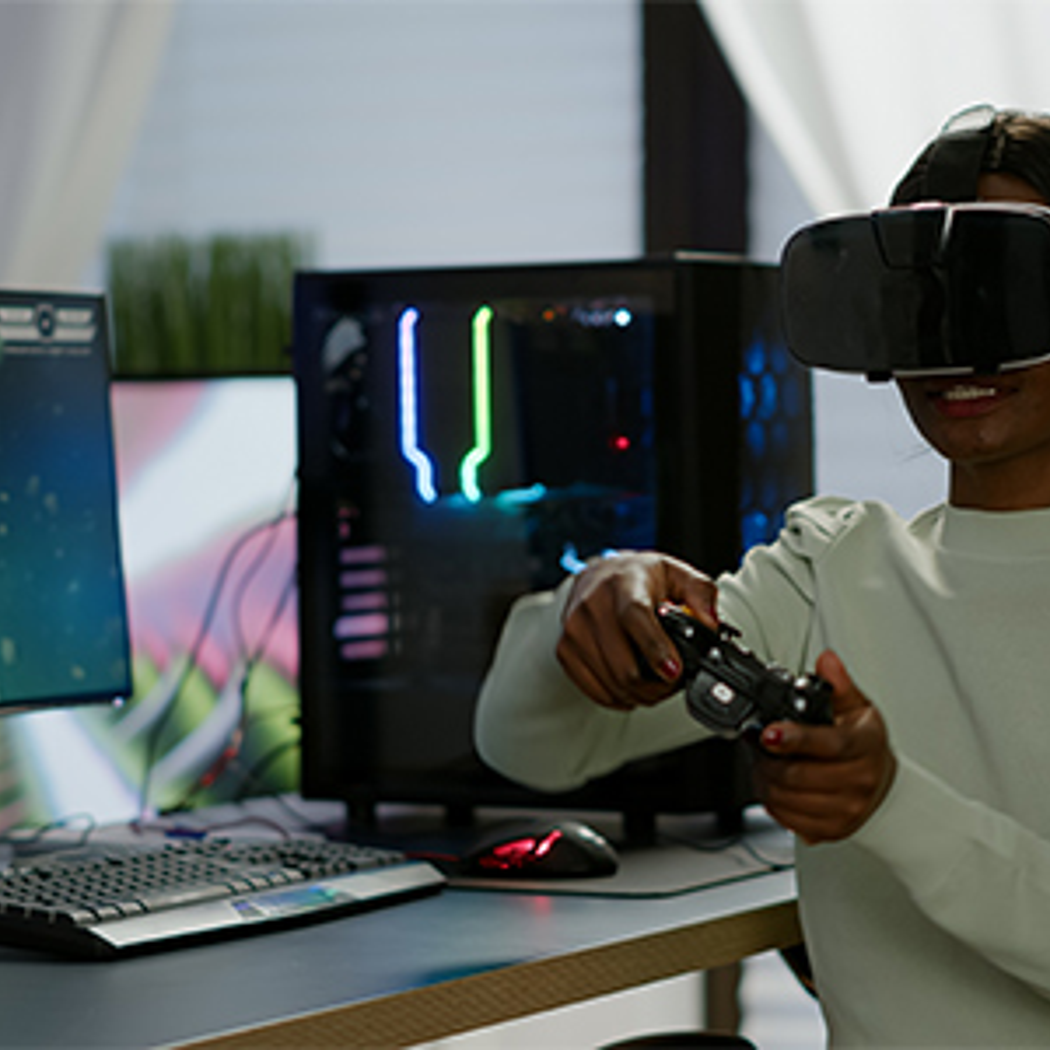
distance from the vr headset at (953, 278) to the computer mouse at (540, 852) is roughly 0.6 m
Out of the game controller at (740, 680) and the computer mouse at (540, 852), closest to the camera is the game controller.
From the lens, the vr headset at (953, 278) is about 2.3 m away.
